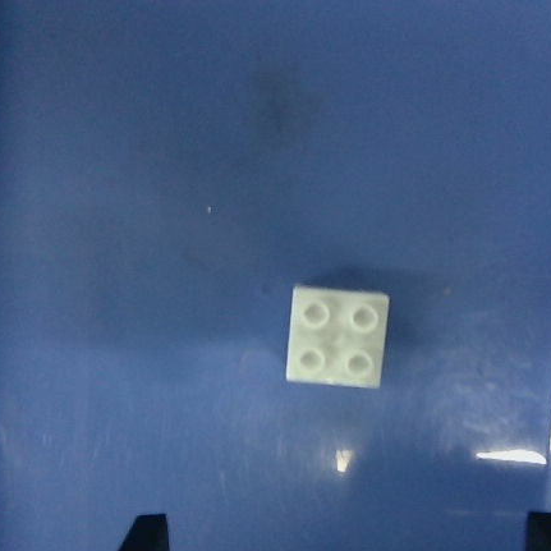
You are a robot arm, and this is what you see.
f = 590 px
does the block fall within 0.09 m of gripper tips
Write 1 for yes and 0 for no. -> 1
